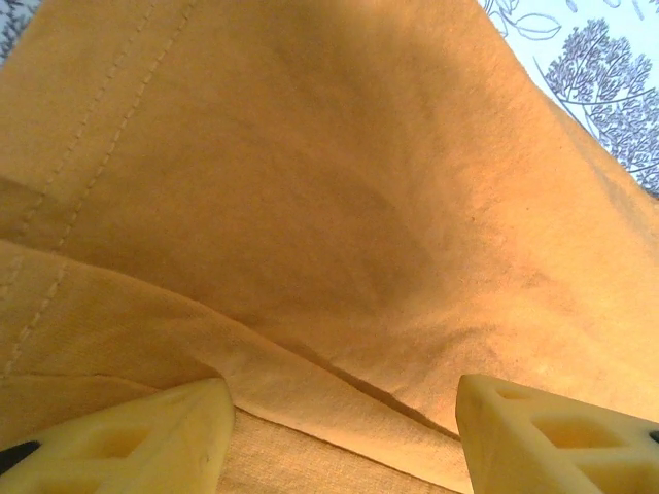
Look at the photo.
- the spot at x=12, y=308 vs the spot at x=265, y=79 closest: the spot at x=12, y=308
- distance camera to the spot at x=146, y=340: 88 mm
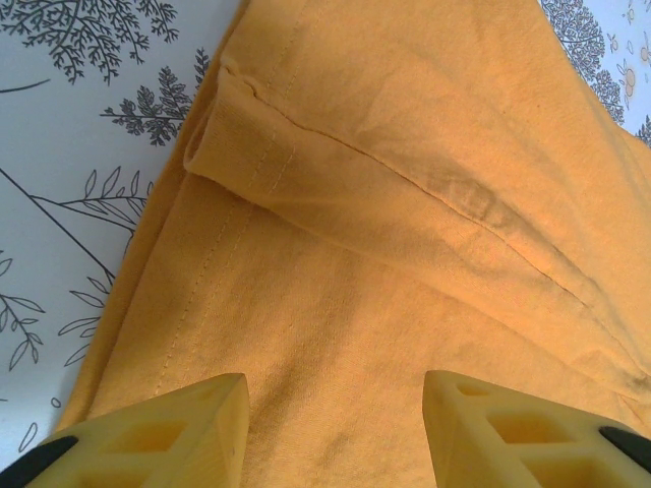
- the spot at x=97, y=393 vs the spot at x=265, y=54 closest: the spot at x=97, y=393
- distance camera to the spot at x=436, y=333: 164 mm
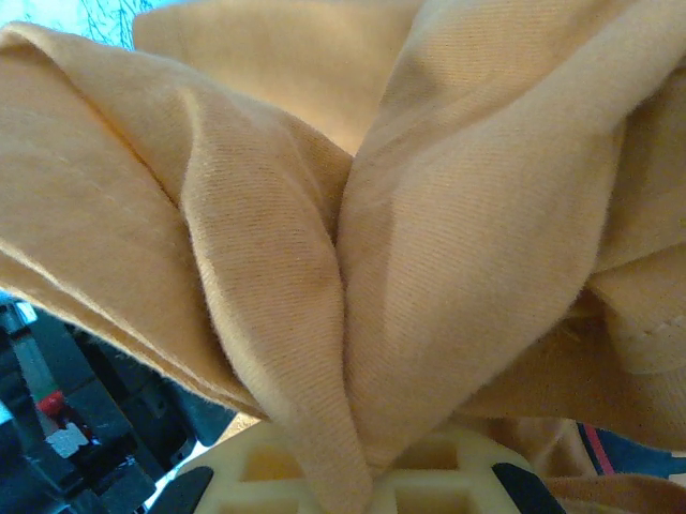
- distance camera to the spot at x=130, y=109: 68 mm
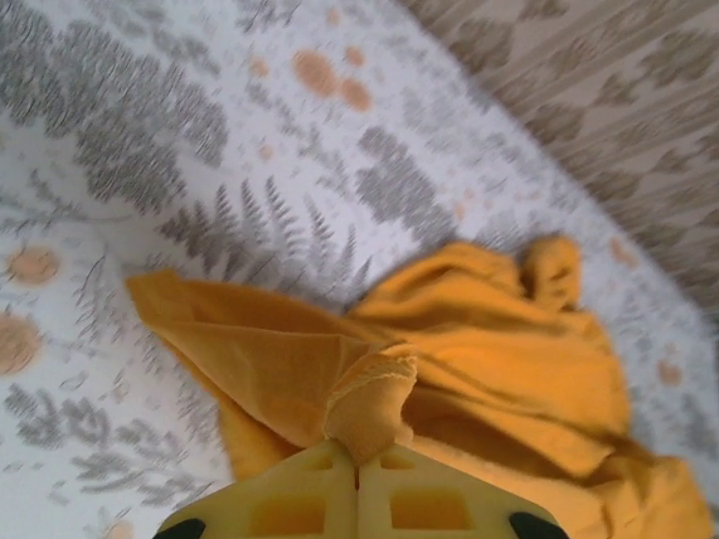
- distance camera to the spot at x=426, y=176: 447 mm
